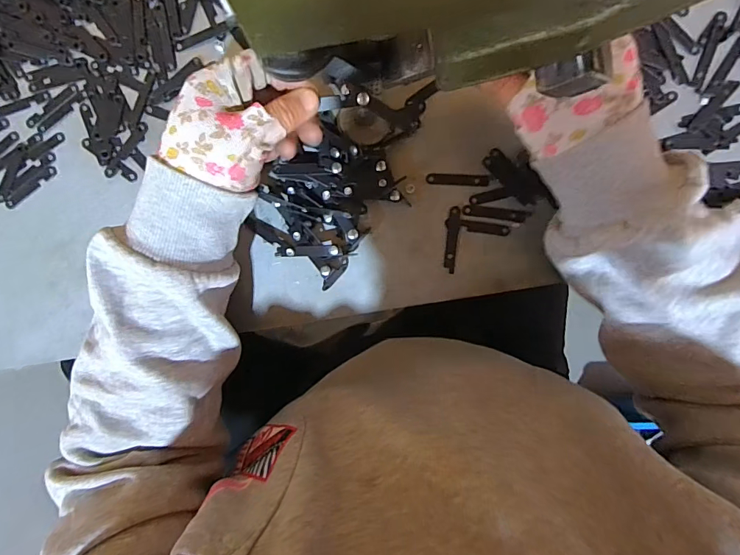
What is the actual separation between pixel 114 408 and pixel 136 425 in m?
0.02

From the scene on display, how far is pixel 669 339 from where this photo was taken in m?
0.28

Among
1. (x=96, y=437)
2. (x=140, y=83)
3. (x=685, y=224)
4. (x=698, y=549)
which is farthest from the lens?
(x=140, y=83)

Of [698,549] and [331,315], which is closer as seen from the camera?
[698,549]

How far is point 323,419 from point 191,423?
9.3cm

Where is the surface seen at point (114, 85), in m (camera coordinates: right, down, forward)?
(-0.206, -0.155, 0.332)

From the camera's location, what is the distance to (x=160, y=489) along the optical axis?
264mm

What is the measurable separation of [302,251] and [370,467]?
167mm

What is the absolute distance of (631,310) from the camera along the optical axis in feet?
0.93

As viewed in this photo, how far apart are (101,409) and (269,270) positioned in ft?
0.50

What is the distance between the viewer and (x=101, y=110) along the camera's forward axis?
13.10 inches

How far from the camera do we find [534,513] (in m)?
0.21

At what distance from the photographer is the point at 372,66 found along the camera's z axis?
21.5 cm

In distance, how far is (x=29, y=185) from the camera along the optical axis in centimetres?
33.6

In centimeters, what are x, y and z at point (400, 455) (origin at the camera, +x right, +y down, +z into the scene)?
(1.8, 10.9, 26.2)

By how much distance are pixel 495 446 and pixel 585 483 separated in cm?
5.0

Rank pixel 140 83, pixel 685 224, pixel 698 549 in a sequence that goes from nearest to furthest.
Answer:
pixel 698 549, pixel 685 224, pixel 140 83

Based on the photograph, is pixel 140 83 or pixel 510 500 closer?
pixel 510 500

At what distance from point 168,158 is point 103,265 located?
0.257ft

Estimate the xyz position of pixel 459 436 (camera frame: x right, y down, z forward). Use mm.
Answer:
(53, 96, 261)

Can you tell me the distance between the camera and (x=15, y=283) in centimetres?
34.4

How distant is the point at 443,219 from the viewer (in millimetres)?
350

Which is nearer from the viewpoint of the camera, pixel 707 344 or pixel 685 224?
pixel 685 224
